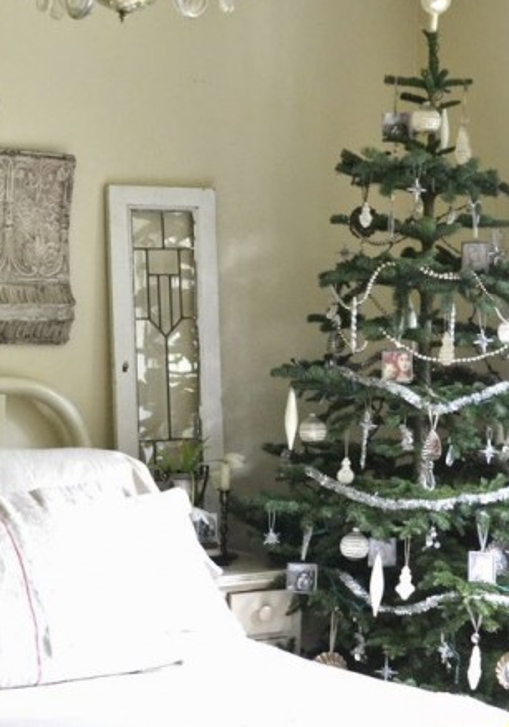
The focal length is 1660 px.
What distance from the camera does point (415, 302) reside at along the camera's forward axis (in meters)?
4.90

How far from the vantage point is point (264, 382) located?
478cm

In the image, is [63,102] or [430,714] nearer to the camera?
[430,714]

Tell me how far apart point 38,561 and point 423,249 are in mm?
1494

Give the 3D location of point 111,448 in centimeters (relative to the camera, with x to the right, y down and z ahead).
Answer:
(-39, 23, 450)

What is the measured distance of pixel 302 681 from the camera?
10.6 ft

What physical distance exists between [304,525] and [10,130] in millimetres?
1269

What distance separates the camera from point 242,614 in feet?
13.7

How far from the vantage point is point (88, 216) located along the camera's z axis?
175 inches

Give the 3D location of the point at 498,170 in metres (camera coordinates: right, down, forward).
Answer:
(0.70, -0.55, 4.79)

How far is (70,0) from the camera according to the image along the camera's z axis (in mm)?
2692

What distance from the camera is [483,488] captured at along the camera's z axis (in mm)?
4076

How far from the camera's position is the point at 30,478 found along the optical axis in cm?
377

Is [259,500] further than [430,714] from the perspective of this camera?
Yes

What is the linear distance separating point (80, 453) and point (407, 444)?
821mm

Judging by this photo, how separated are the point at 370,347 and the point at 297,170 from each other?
56 cm

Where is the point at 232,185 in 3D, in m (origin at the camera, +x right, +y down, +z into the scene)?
(-0.06, -0.50, 4.70)

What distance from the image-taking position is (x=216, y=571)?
157 inches

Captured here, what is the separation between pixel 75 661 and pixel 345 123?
2194mm

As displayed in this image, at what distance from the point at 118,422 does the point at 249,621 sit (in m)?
0.66

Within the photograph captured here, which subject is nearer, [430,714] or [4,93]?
[430,714]
